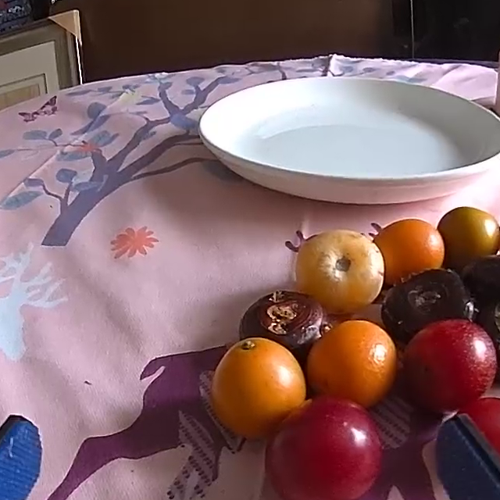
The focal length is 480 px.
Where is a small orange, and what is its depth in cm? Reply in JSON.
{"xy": [353, 363], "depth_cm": 17.8}
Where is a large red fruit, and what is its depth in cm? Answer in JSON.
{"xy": [323, 458], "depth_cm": 14.4}
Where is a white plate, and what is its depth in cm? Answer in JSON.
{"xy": [327, 137], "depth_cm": 40.4}
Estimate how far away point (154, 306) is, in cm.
25.7
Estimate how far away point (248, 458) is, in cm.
18.1
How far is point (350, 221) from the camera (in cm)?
30.2
